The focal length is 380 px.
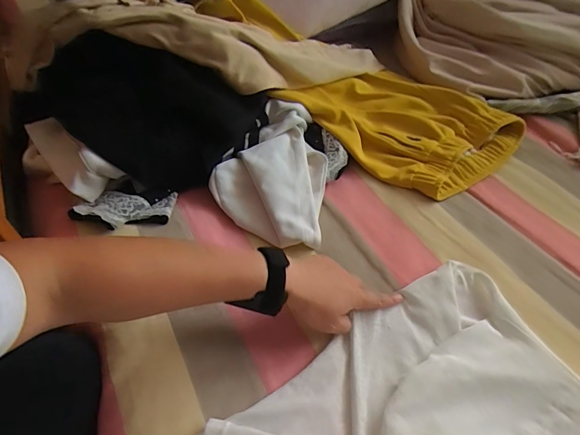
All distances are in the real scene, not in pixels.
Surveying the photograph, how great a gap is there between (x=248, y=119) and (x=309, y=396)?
1.498 feet

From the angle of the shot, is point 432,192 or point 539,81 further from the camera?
point 539,81

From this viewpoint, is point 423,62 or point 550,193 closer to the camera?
point 550,193

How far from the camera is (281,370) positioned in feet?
1.56

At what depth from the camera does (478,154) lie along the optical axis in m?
0.71

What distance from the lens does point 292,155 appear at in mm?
655

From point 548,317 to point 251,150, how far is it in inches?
19.83

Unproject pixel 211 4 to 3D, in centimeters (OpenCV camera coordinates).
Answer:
(-15.0, -40.6, 72.8)

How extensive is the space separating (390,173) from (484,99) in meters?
0.29

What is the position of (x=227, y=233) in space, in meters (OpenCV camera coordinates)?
(-0.098, 0.025, 0.601)

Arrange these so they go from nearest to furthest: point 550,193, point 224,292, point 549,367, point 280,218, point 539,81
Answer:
point 224,292, point 549,367, point 280,218, point 550,193, point 539,81

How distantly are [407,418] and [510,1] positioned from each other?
928 mm

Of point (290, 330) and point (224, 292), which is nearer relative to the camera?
point (224, 292)

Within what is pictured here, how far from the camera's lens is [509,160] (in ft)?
2.35

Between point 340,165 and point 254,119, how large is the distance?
0.17m

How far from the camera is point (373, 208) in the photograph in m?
0.63

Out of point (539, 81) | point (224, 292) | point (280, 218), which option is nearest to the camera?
point (224, 292)

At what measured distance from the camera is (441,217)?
0.62m

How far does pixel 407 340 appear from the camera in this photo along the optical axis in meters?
0.48

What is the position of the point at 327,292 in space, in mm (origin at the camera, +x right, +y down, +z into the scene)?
(42, 85, 438)

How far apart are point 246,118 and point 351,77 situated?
259 millimetres

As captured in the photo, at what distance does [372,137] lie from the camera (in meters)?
0.74

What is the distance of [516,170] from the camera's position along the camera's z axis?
0.70 metres
